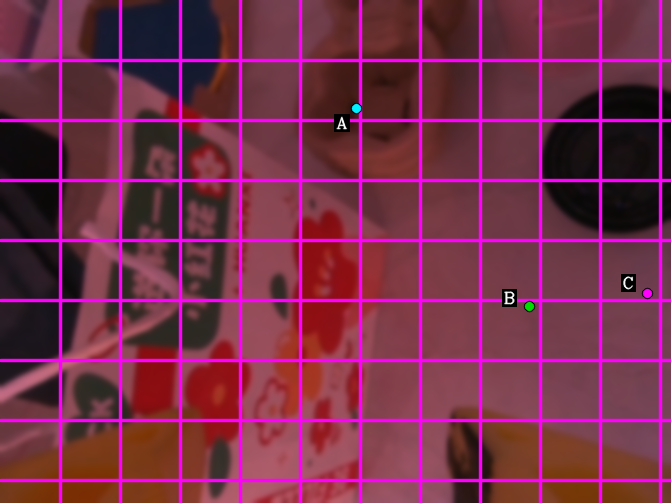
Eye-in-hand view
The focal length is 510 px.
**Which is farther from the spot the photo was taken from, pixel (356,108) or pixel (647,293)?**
pixel (356,108)

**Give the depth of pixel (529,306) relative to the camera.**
about 35.8 centimetres

